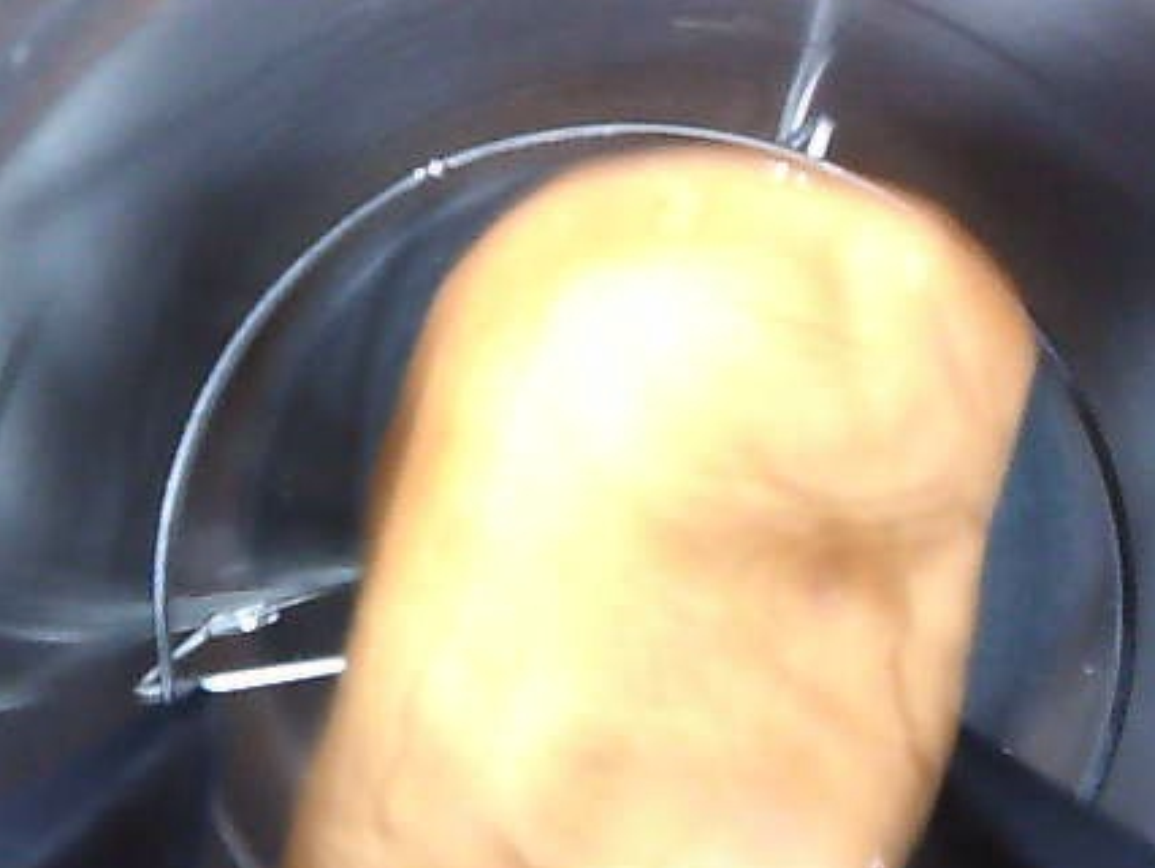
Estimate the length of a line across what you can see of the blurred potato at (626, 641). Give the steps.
Real size ≈ 4.7 cm
Edges: (367, 572), (956, 731)
Size in the image = √((956 - 367)² + (731 - 572)²) = 610 px
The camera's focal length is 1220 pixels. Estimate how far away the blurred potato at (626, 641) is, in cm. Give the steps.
Depth = focal length × real size / size in the image = 1220 × 4.7 / 610 = 9.4 cm
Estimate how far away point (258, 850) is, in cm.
15.0
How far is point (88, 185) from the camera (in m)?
0.144
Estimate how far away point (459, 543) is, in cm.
9.3
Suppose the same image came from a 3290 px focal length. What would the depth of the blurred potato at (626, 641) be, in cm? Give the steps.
Depth = focal length × real size / size in the image = 3290 × 4.7 / 610 = 25.3 cm
